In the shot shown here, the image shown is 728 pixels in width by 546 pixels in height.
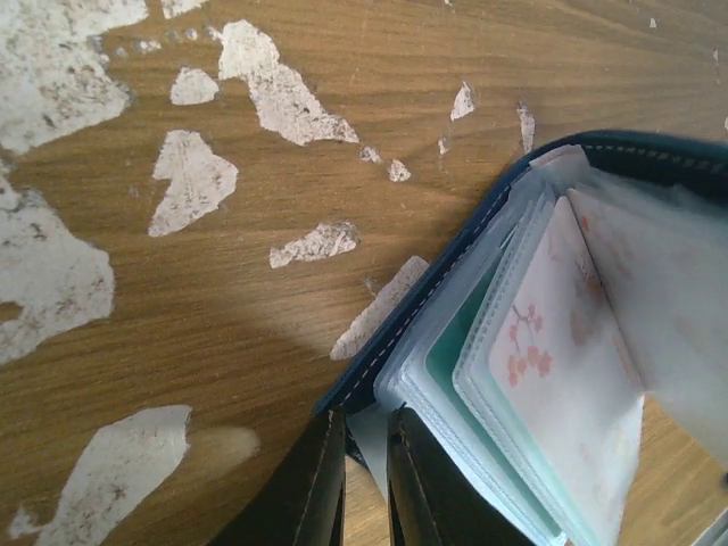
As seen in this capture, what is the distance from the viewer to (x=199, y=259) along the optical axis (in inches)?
3.10

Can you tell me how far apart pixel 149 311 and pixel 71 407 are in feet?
0.063

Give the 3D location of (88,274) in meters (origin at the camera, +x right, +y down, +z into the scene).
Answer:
(-0.043, 0.000, 0.070)

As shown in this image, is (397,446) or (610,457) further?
(610,457)

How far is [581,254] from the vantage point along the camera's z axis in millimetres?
114

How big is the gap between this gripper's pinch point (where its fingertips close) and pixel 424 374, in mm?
19

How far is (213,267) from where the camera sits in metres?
0.080

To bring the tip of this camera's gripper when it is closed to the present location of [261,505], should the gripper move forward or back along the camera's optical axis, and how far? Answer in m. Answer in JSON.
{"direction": "back", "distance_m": 0.037}

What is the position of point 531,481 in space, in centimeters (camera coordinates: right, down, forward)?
(3.8, 4.5, 9.9)

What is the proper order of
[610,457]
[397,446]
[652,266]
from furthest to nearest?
[610,457] → [652,266] → [397,446]

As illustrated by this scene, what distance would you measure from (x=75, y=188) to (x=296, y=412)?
5.8 cm

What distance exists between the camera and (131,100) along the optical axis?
0.070m

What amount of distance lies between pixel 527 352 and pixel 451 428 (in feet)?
0.076

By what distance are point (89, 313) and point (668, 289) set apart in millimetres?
116

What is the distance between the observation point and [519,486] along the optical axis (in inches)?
4.04

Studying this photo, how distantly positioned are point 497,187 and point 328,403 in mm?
68

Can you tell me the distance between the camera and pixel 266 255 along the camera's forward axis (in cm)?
8.5

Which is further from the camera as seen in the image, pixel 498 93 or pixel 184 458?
pixel 498 93

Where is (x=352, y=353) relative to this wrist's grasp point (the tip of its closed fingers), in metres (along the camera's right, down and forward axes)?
(-0.003, -0.017, 0.004)

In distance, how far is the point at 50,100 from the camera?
64 millimetres

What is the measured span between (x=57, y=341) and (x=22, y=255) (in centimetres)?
1.4

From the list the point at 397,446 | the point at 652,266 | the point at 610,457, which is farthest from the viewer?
the point at 610,457

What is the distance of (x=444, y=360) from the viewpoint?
93mm

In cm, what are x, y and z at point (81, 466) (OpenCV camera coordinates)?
(-4.7, 3.1, 7.3)

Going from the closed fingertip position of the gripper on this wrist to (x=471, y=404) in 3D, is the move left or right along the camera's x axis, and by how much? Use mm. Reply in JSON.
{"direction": "right", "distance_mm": 21}

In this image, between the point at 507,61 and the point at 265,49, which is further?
the point at 507,61

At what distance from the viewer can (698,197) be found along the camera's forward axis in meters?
0.085
